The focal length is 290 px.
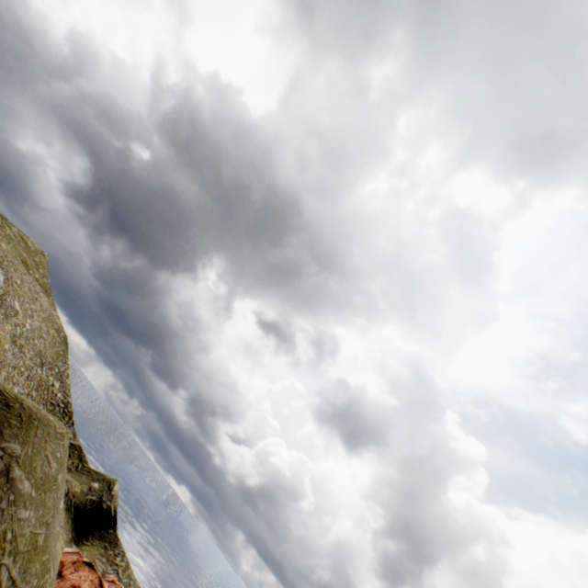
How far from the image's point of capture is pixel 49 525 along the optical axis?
61.9ft

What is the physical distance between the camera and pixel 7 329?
36656 millimetres

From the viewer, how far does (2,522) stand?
15.6 m

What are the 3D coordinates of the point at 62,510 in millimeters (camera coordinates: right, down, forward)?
(-17014, 15869, 21562)

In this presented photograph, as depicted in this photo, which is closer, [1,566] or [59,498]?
[1,566]

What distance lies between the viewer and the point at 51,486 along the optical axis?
64.7ft

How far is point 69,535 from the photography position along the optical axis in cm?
2920

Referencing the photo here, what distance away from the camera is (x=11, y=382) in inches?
1409

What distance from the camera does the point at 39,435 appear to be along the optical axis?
1997 cm

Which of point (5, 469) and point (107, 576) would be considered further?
point (107, 576)

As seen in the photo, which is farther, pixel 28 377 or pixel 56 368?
pixel 56 368

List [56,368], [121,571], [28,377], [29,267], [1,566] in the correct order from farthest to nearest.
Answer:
[29,267]
[56,368]
[28,377]
[121,571]
[1,566]

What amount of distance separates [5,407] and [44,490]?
5.93 m

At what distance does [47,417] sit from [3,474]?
19.0ft

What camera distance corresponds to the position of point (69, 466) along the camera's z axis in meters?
37.0

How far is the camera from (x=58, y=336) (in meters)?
51.4

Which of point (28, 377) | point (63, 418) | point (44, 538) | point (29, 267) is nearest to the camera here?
point (44, 538)

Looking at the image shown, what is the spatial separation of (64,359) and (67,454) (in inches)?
1379

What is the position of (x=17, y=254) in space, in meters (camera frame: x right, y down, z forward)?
(-51.18, -7.41, 54.50)

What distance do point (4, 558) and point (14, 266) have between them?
136 feet

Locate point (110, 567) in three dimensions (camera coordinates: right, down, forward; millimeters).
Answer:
(-18976, 28297, 30438)

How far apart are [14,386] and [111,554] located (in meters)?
22.7

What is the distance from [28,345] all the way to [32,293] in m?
10.2
